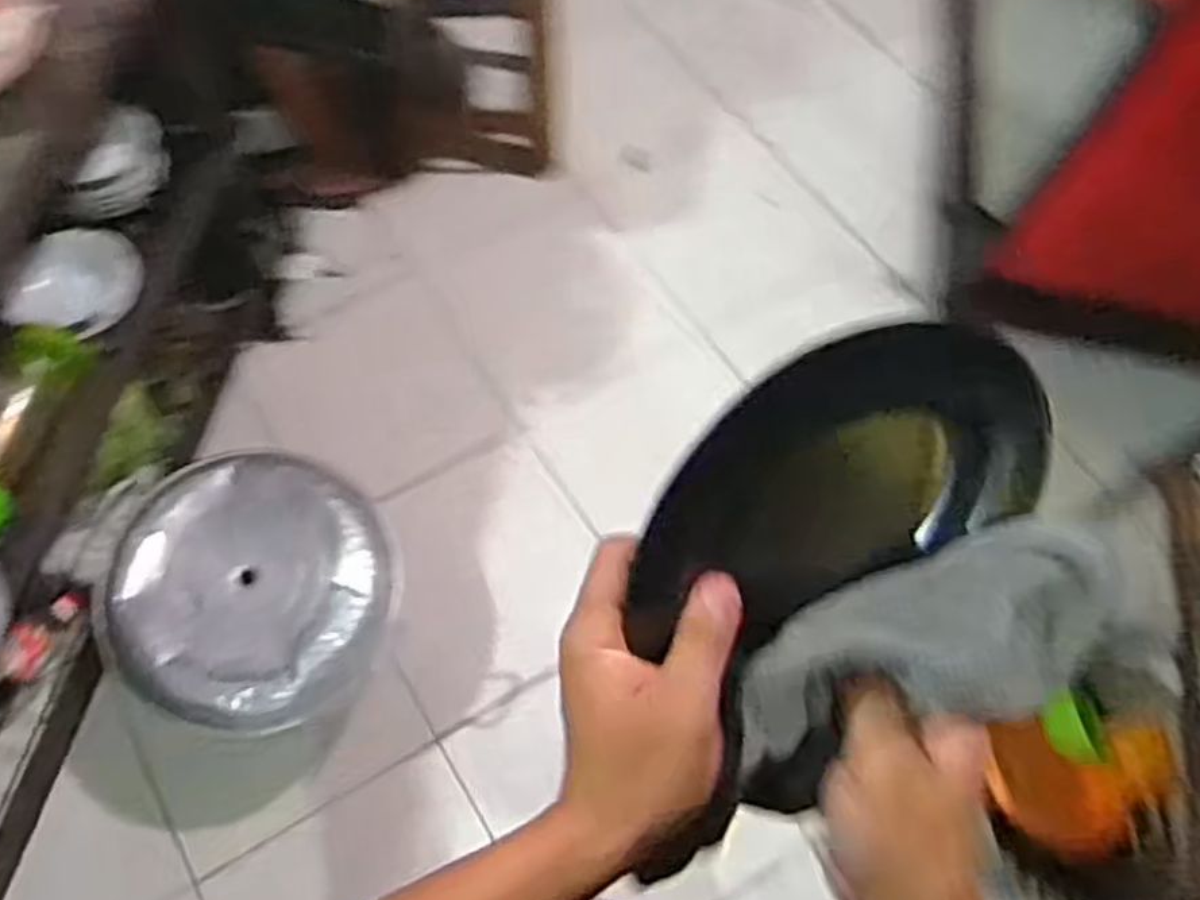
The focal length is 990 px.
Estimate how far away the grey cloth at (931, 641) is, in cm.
40.2
